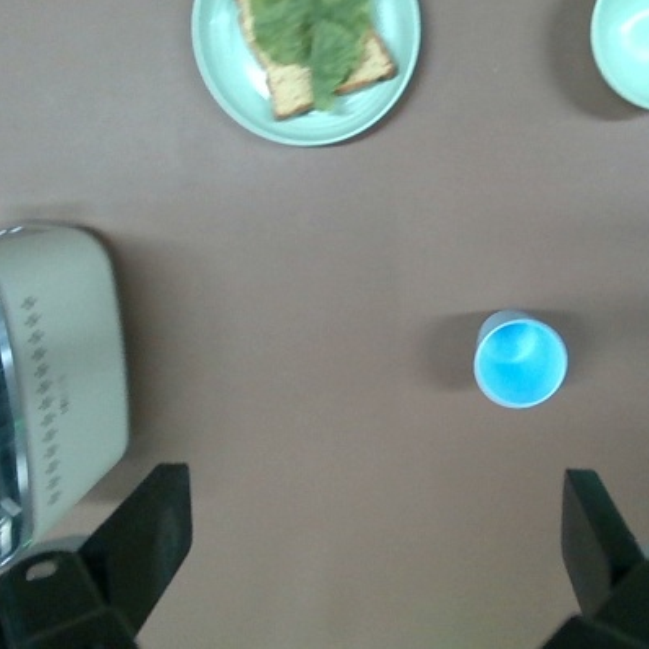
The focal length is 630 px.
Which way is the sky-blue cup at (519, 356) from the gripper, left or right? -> Confirmed: right.
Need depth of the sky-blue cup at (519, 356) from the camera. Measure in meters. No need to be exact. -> I'd say 0.60 m.
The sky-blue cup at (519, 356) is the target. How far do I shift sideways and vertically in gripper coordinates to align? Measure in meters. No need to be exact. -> The gripper should go 0.11 m right and 0.06 m down.
